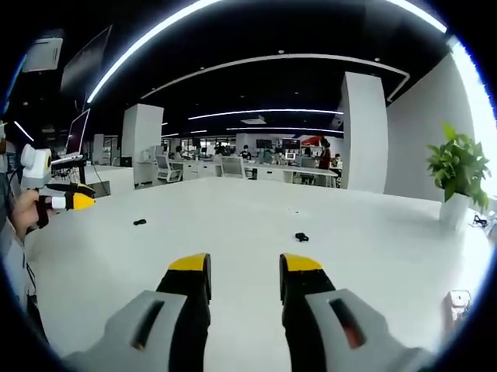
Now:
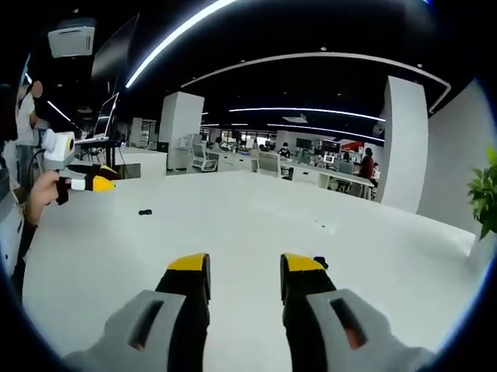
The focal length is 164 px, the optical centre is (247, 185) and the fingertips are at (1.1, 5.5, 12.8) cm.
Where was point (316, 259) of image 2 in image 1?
[297, 236]
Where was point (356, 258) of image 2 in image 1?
[334, 234]
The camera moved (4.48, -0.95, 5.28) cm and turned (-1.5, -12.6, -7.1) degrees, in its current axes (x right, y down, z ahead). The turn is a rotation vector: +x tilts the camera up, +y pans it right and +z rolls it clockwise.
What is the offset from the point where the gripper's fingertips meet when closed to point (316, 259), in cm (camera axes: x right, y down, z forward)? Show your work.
Match in image 1: (297, 236)
Lens distortion: too large to triangulate
Depth by eye ≈ 24.4 cm
Right of the camera ≈ 11.8 cm
Down from the camera ≈ 12.8 cm
From the fingertips = (right, down, depth) − fingertips = (11.8, 12.8, 24.4) − (1.1, 5.5, 12.8) = (10.7, 7.3, 11.6) cm
Would closing now pinch that exact spot? no
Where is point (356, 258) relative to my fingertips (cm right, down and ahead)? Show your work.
Match in image 1: (334, 234)
Lens distortion: too large to triangulate
Depth by eye ≈ 25.7 cm
Right of the camera ≈ 22.4 cm
Down from the camera ≈ 15.1 cm
From the fingertips = (right, down, depth) − fingertips = (22.4, 15.1, 25.7) − (1.1, 5.5, 12.8) = (21.3, 9.6, 12.9) cm
Would closing now pinch that exact spot? no
